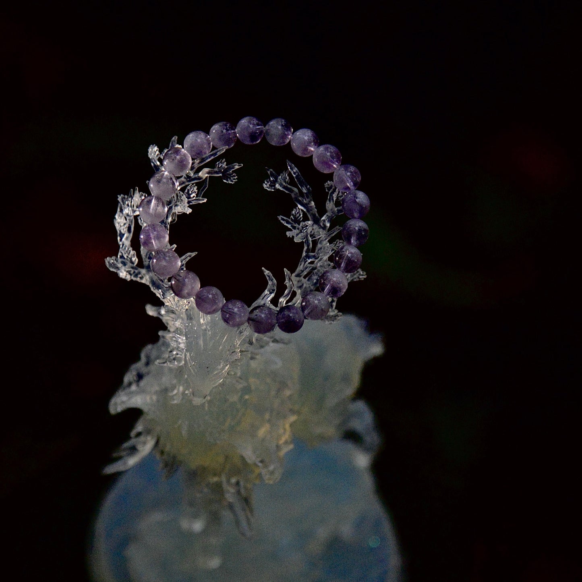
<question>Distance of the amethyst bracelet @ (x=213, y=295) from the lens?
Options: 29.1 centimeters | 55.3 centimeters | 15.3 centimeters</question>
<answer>29.1 centimeters</answer>
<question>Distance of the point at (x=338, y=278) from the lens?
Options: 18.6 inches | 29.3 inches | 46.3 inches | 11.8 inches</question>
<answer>11.8 inches</answer>
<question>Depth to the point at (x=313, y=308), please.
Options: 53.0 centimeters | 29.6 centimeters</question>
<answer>29.6 centimeters</answer>
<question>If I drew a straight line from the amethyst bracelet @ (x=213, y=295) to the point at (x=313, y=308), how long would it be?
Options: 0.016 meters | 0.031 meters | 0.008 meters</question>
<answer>0.031 meters</answer>
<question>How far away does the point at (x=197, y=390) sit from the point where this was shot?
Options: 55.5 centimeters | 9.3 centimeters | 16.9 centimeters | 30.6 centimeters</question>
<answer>30.6 centimeters</answer>
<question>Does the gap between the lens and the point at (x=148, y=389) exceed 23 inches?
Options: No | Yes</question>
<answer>No</answer>
